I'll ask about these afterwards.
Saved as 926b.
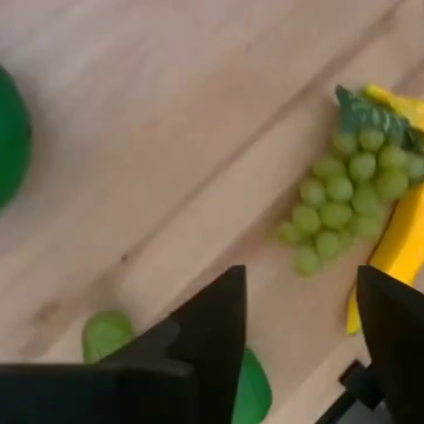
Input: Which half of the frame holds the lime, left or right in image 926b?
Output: Left
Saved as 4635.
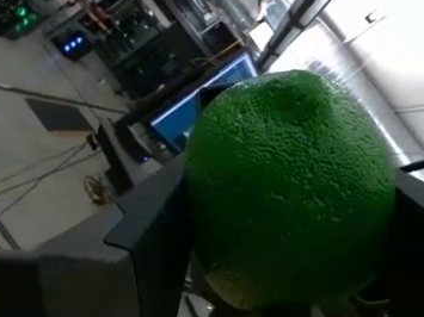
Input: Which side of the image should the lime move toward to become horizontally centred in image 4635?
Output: Left
